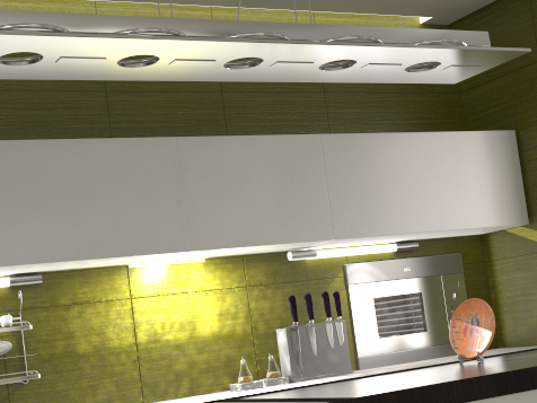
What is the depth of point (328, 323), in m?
4.146
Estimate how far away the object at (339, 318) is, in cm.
417.6
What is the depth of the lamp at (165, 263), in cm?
400.4
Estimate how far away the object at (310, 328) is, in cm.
410.9
